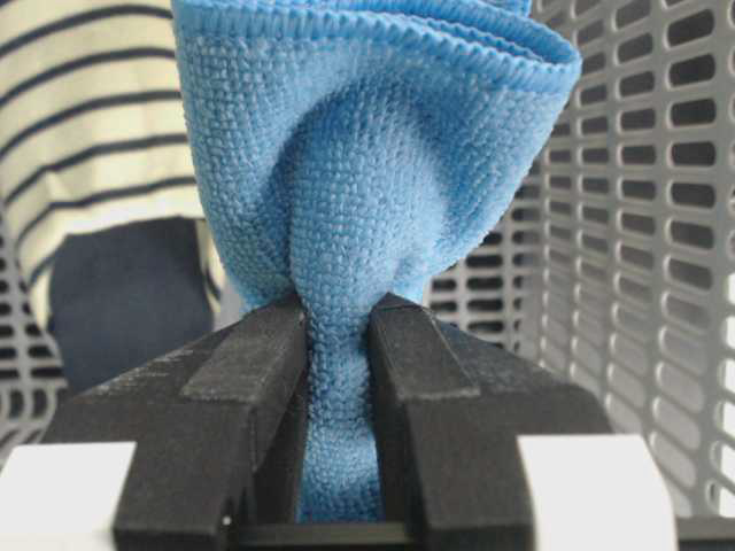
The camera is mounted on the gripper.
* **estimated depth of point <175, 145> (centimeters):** 33
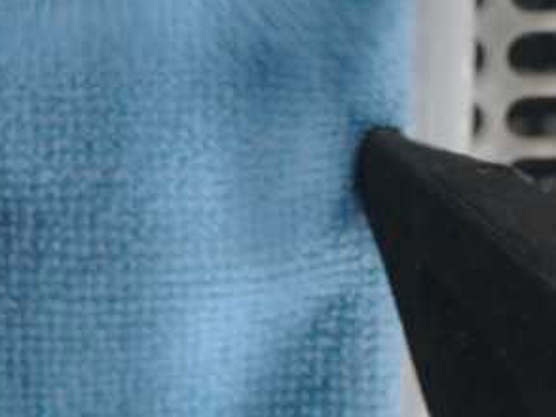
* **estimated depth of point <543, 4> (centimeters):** 26
